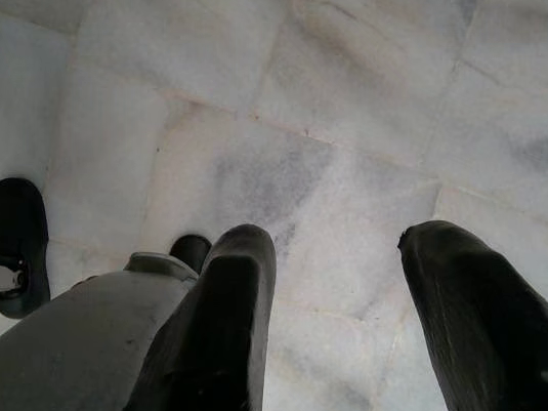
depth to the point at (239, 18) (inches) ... 24.5
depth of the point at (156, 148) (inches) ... 24.4
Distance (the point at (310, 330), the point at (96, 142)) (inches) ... 17.0
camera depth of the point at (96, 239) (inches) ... 24.4
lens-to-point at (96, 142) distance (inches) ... 24.1
